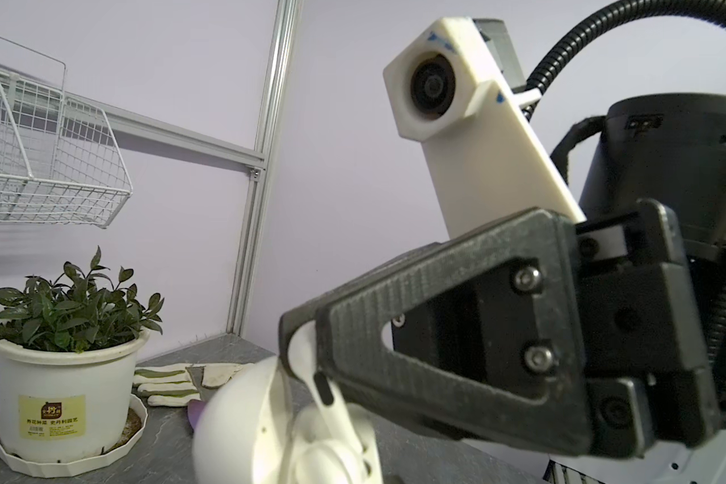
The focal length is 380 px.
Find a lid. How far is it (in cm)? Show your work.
Location: (240, 434)
Endpoints: (193, 443), (284, 453)
Size in pixels = √((284 - 193)² + (453 - 443)²) = 92 px
Physical size ≈ 1.8 cm
Distance from the camera = focal length · physical size / size in pixels = 380 · 1.8 / 92 = 7.4 cm
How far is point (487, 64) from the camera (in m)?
0.135
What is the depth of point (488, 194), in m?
0.150
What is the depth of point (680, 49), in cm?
57.2
